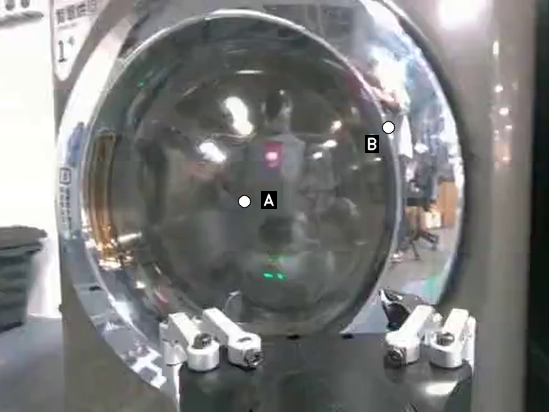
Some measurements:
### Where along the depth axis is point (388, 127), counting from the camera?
It's about 0.404 m away.

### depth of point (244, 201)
Somewhere near 0.520 m.

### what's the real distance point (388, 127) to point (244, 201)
About 0.218 m.

